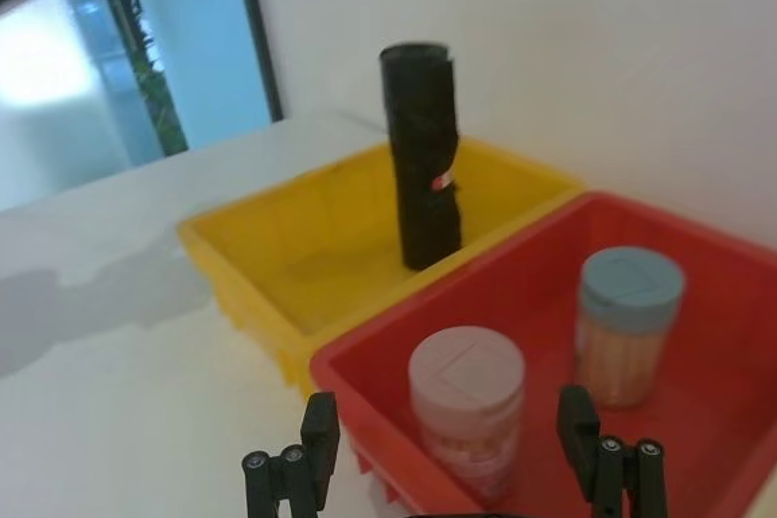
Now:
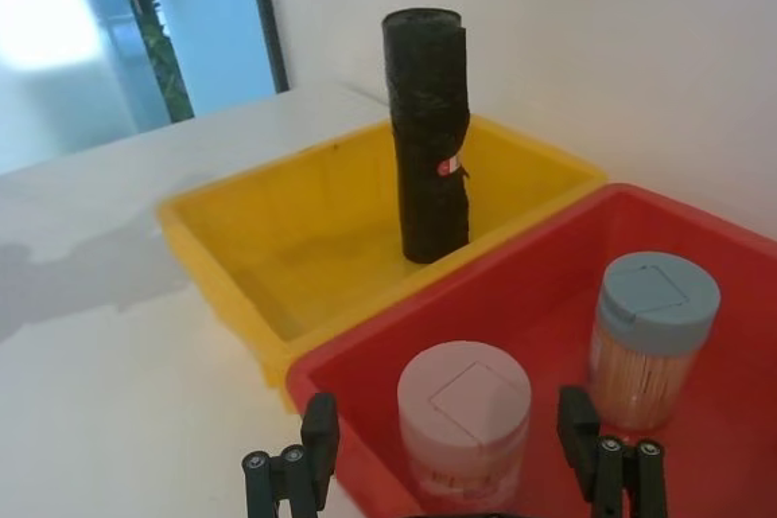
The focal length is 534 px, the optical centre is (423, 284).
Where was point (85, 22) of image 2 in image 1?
[78, 61]
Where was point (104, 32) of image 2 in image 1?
[95, 70]
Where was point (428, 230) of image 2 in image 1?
[425, 239]
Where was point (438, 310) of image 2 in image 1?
[439, 305]
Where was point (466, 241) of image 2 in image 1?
[459, 246]
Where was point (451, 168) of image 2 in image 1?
[444, 183]
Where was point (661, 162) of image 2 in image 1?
[633, 170]
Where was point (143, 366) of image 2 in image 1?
[170, 373]
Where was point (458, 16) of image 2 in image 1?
[445, 49]
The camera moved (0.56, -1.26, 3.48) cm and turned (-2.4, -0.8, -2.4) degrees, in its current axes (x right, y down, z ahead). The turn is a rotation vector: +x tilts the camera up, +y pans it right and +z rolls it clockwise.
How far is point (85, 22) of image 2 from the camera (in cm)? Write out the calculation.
In image 1: (78, 61)
Lens distortion: small
Without the rotation = (78, 61) rotated by (2.4, 0.8, 2.4) degrees = (92, 22)
Shift in x = 92 − 85 = 7 px, too small to triangulate
Depth by eye ≈ 195.8 cm
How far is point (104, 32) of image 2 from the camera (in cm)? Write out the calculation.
In image 1: (95, 70)
Lens distortion: small
Without the rotation = (95, 70) rotated by (2.4, 0.8, 2.4) degrees = (109, 32)
Shift in x = 109 − 104 = 5 px, too small to triangulate
Depth by eye ≈ 201.2 cm
